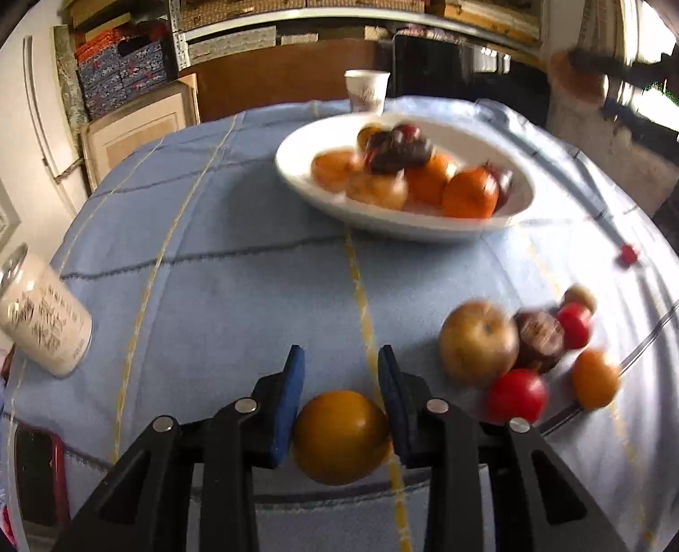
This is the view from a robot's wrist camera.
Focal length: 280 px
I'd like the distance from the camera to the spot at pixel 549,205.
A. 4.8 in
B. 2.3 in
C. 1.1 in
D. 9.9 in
D

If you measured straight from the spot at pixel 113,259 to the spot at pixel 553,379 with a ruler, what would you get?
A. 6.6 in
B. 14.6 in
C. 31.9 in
B

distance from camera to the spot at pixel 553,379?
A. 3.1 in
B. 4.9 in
B

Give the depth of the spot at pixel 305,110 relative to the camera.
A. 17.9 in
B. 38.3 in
A

